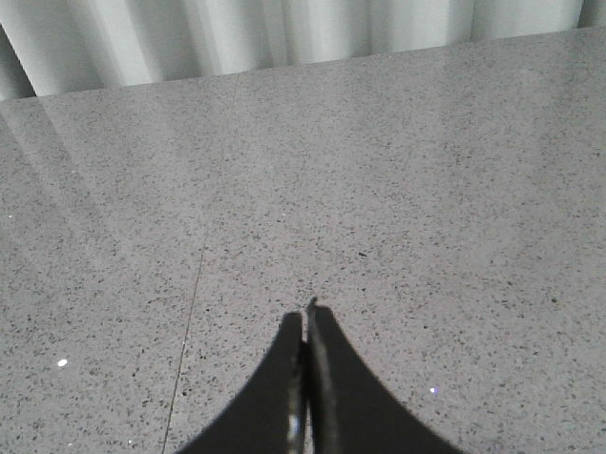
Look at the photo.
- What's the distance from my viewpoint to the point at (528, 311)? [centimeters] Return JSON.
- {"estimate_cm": 30}
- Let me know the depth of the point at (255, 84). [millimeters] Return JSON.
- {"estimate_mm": 589}
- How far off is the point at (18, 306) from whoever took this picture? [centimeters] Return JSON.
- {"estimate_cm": 35}
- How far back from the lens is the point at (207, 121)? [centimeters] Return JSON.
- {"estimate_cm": 53}
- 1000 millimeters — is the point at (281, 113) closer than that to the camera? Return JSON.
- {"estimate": true}
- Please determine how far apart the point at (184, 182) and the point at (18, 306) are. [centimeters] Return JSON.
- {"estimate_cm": 17}
